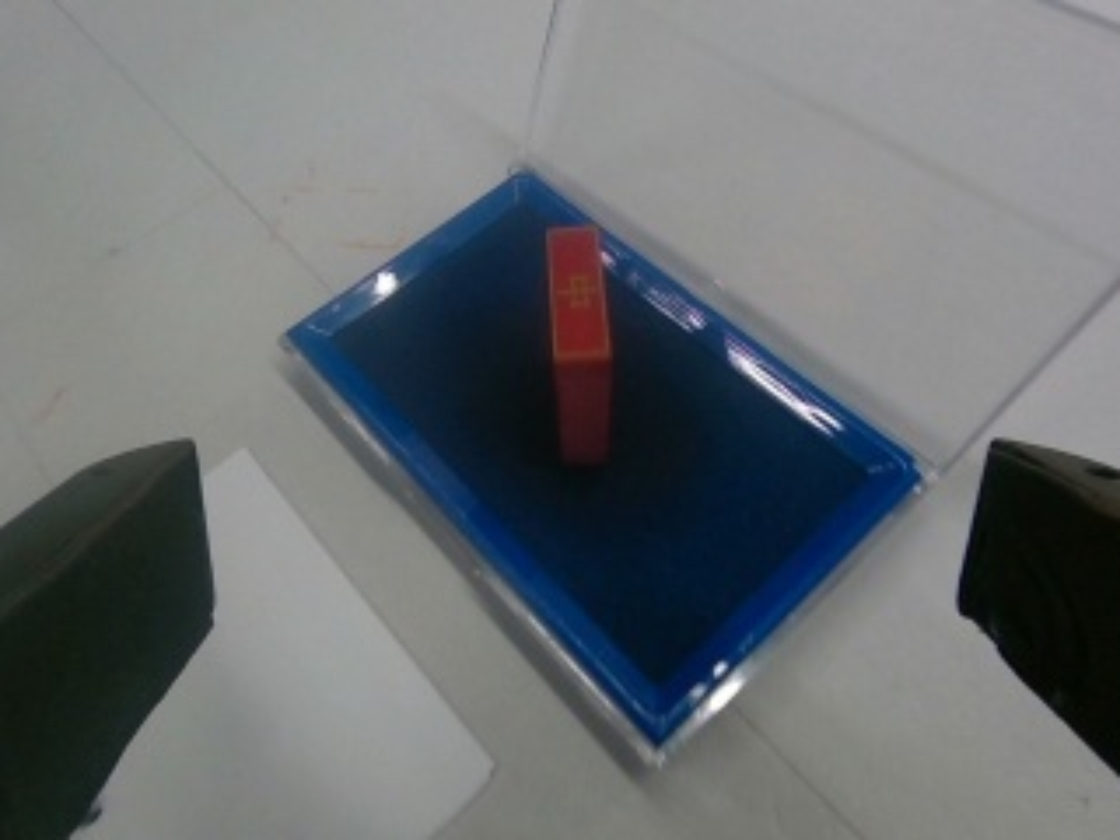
Not the length, the width: how wide is the red stamp?
=> 1.1 centimeters
Could you tell me how long the red stamp is in the real world?
=> 5.1 centimeters
What's farther from the viewpoint: the red stamp or the blue case?
=> the blue case
distance from the red stamp located at (579, 341) to the blue case located at (750, 526)?
=> 5.7 centimeters
